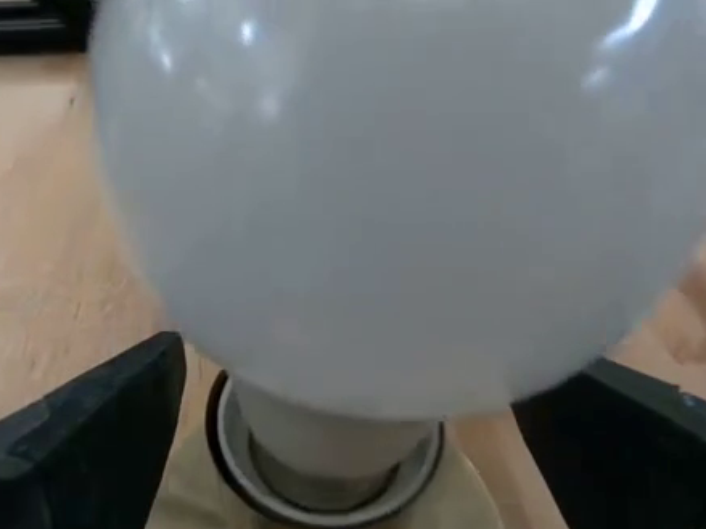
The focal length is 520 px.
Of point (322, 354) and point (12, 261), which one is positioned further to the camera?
point (12, 261)

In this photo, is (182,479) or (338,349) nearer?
(338,349)

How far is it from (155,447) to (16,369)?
0.121m

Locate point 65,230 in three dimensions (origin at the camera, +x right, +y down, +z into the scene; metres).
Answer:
(-0.133, -0.016, 0.228)

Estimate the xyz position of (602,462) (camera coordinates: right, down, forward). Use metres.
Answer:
(0.037, 0.029, 0.081)

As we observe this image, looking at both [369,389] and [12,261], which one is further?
[12,261]

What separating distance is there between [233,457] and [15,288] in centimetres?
14.4

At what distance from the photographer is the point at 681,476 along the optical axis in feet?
0.221

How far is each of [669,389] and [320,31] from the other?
0.072 m

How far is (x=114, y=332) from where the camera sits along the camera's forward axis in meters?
0.188

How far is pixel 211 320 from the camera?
54 mm

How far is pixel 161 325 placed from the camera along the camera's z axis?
19.2cm

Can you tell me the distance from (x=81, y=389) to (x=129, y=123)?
44 millimetres

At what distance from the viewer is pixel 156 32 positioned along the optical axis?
1.85 inches

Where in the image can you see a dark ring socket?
(327, 486)

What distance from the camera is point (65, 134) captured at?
0.951ft

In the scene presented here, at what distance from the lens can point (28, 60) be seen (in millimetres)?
366

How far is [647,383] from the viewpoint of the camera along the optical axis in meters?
0.081
